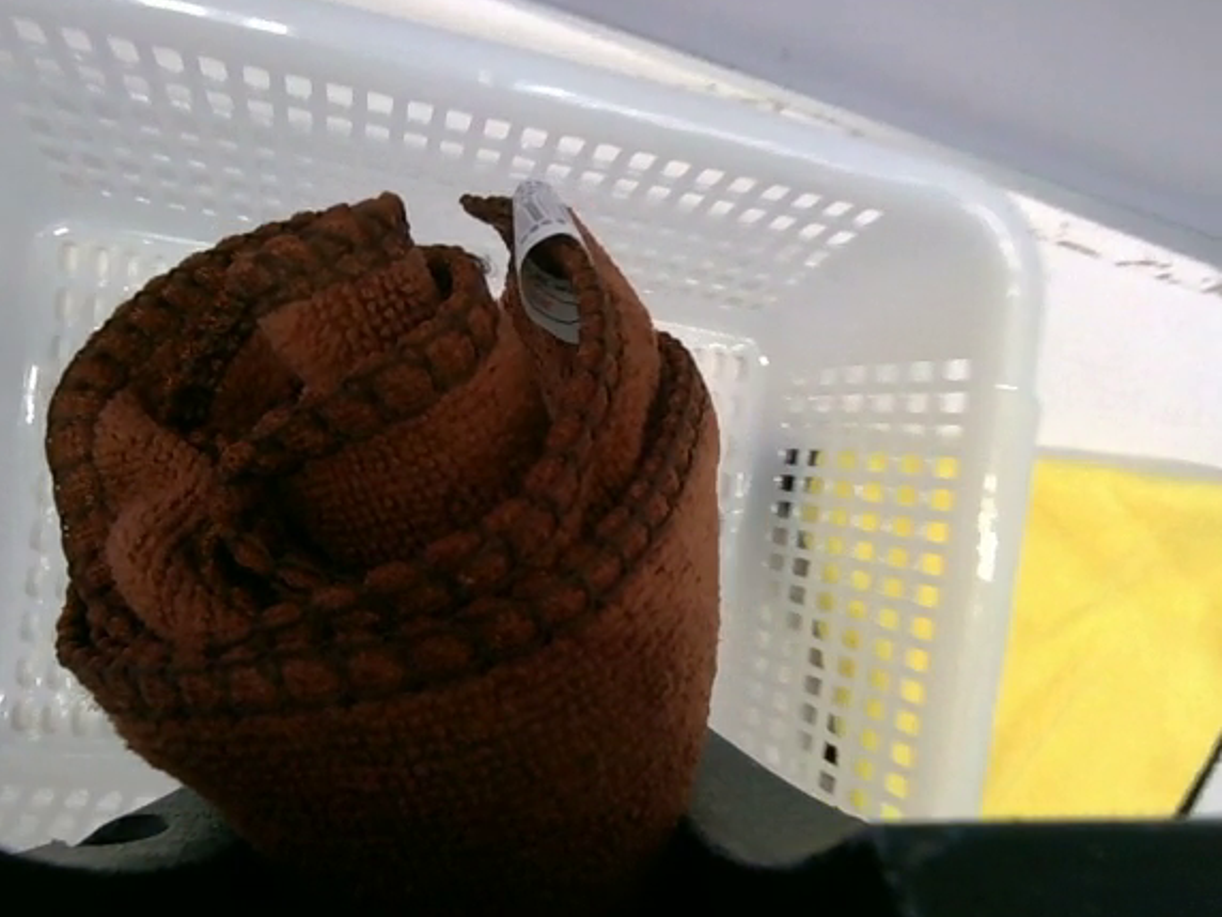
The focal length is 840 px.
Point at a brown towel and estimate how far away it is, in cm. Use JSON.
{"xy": [394, 531], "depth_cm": 6.8}
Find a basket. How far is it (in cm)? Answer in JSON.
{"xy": [65, 135], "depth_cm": 25.1}
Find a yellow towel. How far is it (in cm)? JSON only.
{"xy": [1109, 702], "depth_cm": 39.2}
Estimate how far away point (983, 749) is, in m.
0.255
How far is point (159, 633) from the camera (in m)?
0.066
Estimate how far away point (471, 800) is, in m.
0.065
